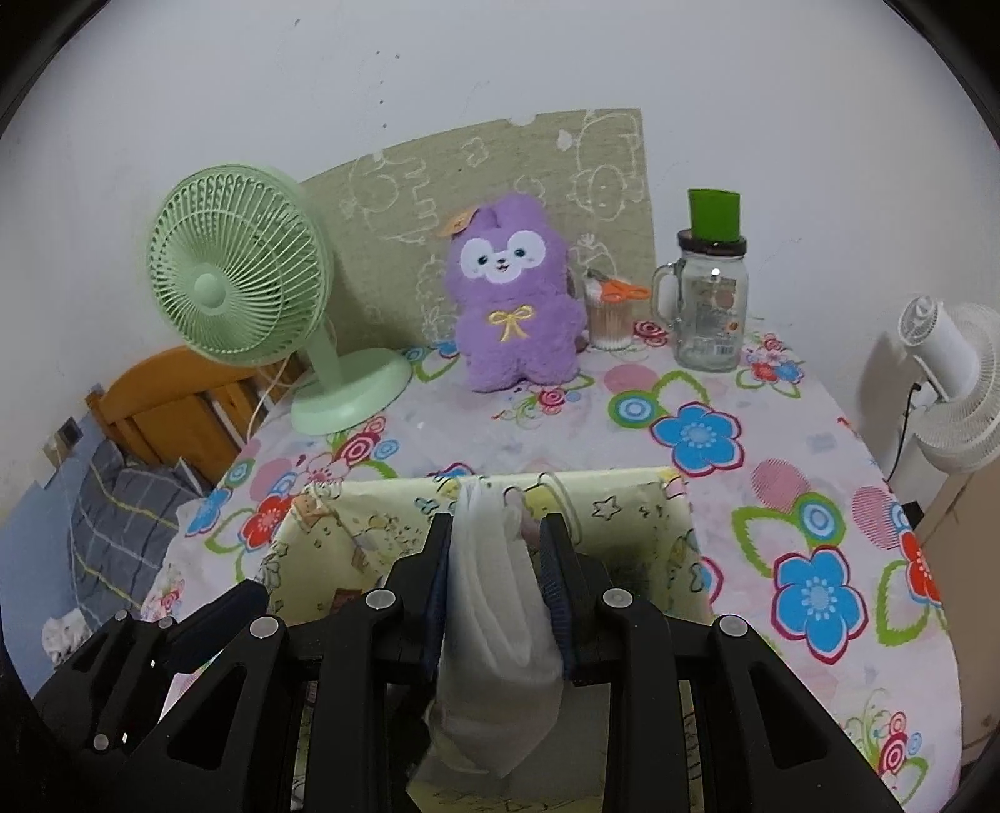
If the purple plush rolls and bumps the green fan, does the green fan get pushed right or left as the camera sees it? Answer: Left.
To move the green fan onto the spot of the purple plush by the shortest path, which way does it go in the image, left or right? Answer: Right.
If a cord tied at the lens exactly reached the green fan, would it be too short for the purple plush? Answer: Yes.
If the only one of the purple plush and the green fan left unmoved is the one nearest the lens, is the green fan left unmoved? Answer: Yes.
